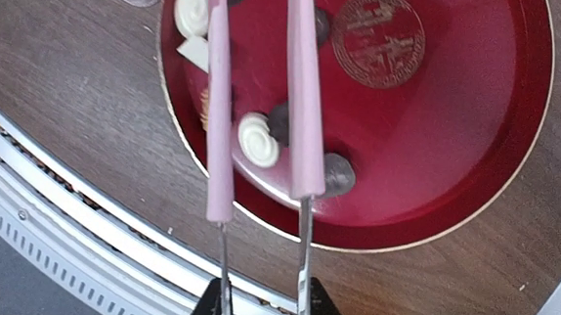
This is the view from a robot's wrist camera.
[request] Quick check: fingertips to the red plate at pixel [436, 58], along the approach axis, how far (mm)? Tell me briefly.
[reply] 157 millimeters.
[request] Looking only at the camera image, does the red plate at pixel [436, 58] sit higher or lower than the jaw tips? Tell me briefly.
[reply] The red plate at pixel [436, 58] is higher in the camera image.
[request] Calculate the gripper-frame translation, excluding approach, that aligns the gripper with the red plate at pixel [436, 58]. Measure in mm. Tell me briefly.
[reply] About 129 millimeters right and 36 millimeters up.
